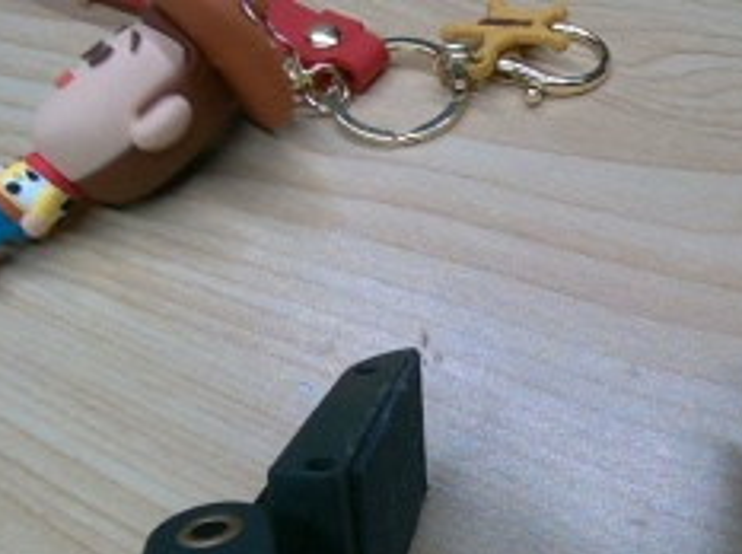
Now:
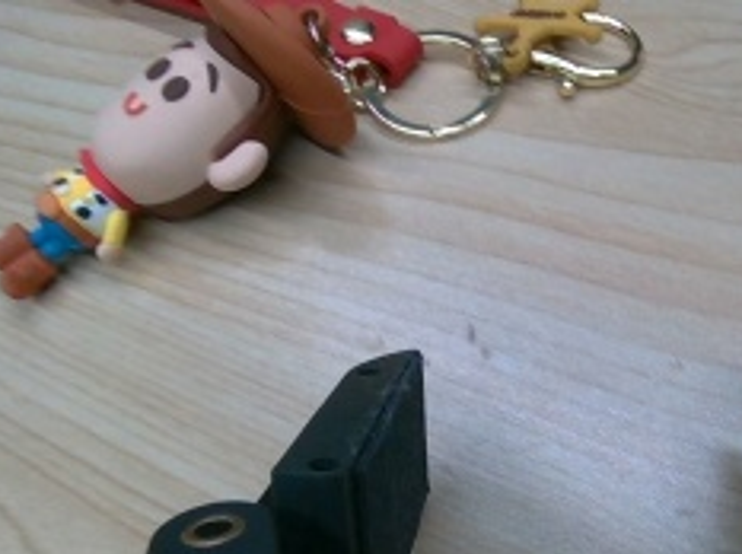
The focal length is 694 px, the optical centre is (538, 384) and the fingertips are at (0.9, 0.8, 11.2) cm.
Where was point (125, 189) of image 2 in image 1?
[57, 163]
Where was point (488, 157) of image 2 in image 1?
[451, 163]
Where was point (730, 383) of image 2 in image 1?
[688, 392]
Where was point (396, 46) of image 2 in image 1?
[361, 51]
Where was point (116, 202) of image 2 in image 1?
[49, 179]
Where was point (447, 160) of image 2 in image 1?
[409, 165]
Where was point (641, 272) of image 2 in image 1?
[600, 278]
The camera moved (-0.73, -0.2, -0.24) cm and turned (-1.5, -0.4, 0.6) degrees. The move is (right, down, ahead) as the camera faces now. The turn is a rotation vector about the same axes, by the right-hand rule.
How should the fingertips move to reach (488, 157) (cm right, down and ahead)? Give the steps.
In image 1: (451, 163)
Lens distortion: small
Without the rotation = (451, 163) rotated by (1.5, 0.4, -0.6) degrees = (453, 144)
Shift in x = 453 − 488 = -35 px
Pixels from centre = 453 − 538 = -85 px
Depth = (focal length × move right − pixels from centre × move ahead) / shift = (694 × (-0.73) − (-85) × (-0.24)) / (-35) = (-506.62 − 20.4) / (-35) = -527.02 / (-35) = 15.1 cm
Right of the camera = (x − centre x) × depth / focal length = (488 − 538) × 15.1 / 694 = -1.1 cm
Down from the camera = (y − centre y) × depth / focal length = (157 − 384) × 15.1 / 694 = -4.9 cm
Offset = (right, down, depth) − fingertips = (-1.1, -4.9, 15.1) − (0.9, 0.8, 11.2) = (-2.0, -5.7, 3.9) cm
If I closed now, would that point be between the fingertips? no
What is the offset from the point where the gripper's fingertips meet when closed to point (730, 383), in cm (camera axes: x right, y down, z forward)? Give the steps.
In image 1: (688, 392)
Lens distortion: small
Without the rotation = (688, 392) rotated by (1.5, 0.4, -0.6) degrees = (693, 372)
Shift in x = 693 − 730 = -37 px
Pixels from centre = 693 − 538 = 155 px
Depth = (focal length × move right − pixels from centre × move ahead) / shift = (694 × (-0.73) − 155 × (-0.24)) / (-37) = (-506.62 − (-37.2)) / (-37) = -469.42 / (-37) = 12.7 cm
Right of the camera = (x − centre x) × depth / focal length = (730 − 538) × 12.7 / 694 = 3.5 cm
Down from the camera = (y − centre y) × depth / focal length = (383 − 384) × 12.7 / 694 = 0.0 cm
Offset = (right, down, depth) − fingertips = (3.5, 0.0, 12.7) − (0.9, 0.8, 11.2) = (2.6, -0.8, 1.5) cm
If I closed now, would that point be between the fingertips? no
